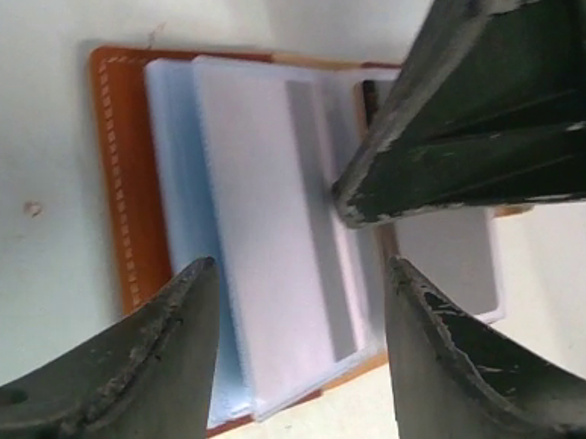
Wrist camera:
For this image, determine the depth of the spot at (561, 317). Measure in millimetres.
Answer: Estimated at 302 mm.
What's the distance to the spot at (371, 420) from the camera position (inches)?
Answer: 8.6 in or so.
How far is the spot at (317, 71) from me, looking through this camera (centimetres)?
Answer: It's 20.7 cm away.
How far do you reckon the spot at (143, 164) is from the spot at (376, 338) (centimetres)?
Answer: Looks like 9.3 cm.
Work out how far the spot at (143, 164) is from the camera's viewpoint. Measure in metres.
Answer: Approximately 0.170 m.
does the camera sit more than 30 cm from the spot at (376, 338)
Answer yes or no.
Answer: no
